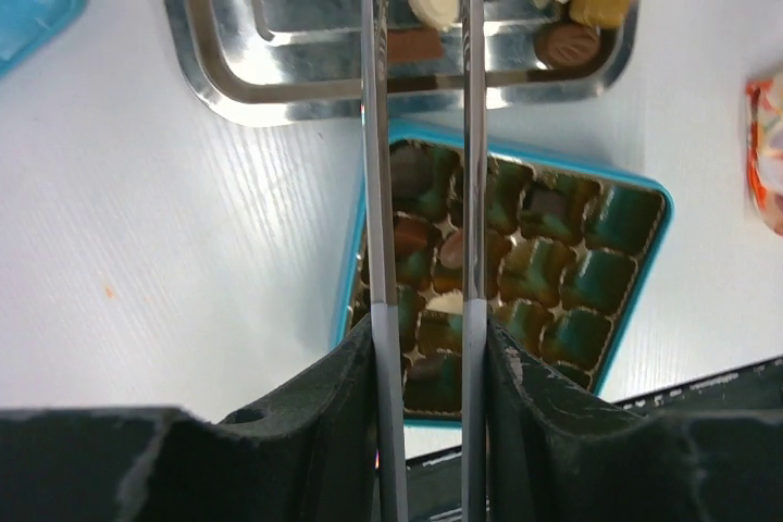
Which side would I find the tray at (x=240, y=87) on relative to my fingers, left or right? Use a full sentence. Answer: With the gripper as reference, the tray at (x=240, y=87) sits to the left.
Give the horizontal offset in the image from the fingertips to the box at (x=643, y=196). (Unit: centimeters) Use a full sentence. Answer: The arm's lateral step to align the jaws with the box at (x=643, y=196) is 12.7 cm right.
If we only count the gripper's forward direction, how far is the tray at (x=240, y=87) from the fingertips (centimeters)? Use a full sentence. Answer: The remaining forward travel before the fingers are even with the tray at (x=240, y=87) is 15.9 cm.
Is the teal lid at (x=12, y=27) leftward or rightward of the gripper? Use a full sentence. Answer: Compared with the jaws, the teal lid at (x=12, y=27) is off to the left.
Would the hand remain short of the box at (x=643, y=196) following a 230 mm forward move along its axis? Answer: no
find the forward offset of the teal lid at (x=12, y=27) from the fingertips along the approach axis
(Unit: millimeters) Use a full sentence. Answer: The gripper's remaining advance to be level with the teal lid at (x=12, y=27) is 157 mm.
